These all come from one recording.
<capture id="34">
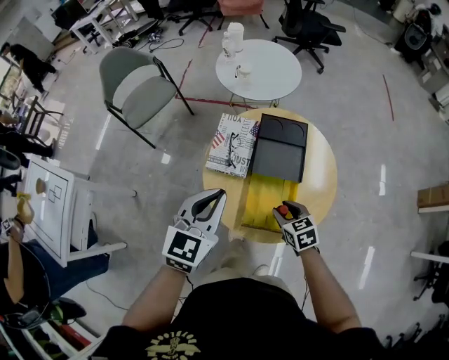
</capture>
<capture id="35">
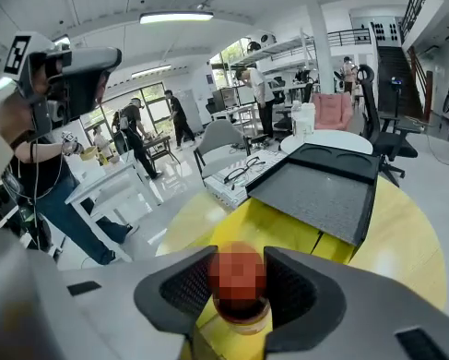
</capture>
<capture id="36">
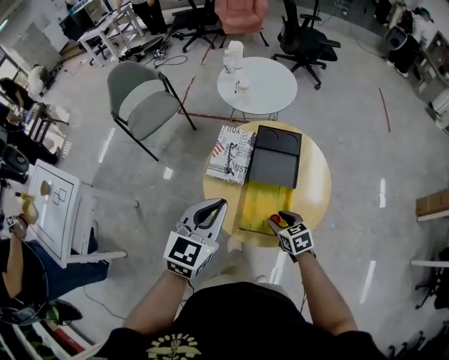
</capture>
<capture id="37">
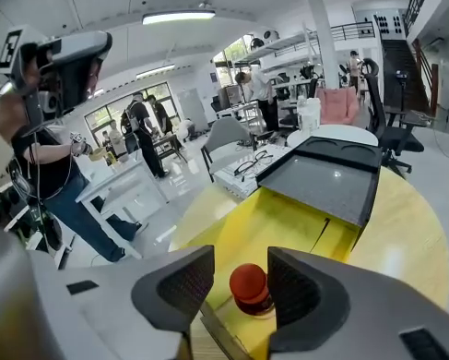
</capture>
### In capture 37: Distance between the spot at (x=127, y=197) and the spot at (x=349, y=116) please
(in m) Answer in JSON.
{"estimate_m": 2.71}

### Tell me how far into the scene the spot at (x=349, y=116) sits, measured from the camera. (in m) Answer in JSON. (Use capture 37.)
{"estimate_m": 1.39}

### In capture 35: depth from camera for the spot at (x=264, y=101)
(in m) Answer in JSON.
{"estimate_m": 2.29}

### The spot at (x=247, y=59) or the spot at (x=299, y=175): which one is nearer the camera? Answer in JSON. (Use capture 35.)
{"estimate": "spot at (x=299, y=175)"}

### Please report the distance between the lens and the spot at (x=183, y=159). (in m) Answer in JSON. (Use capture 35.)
{"estimate_m": 3.49}

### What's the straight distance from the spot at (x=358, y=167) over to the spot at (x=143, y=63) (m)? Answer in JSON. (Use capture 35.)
{"estimate_m": 5.01}

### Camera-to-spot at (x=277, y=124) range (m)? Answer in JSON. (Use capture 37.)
{"estimate_m": 2.62}

